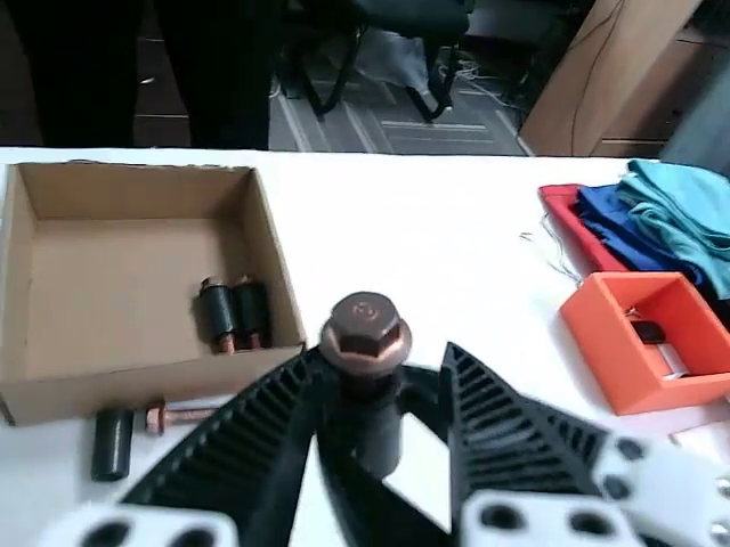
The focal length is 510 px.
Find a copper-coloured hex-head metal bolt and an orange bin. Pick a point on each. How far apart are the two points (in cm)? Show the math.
Copper-coloured hex-head metal bolt: at (366, 341), depth ≈ 11.9 cm
Orange bin: at (630, 367), depth ≈ 37.8 cm
Gap in the image plane ≈ 20.0 cm
Depth gap = 37.8 − 11.9 = 25.9 cm
Distance = √(gap in the image plane² + depth gap²) = √(20.0² + 25.9²) = 32.7 cm
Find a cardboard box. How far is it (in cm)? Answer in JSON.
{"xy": [110, 245], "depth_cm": 35.8}
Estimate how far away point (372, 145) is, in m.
1.62
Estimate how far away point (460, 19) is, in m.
1.53
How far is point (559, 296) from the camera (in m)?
0.46
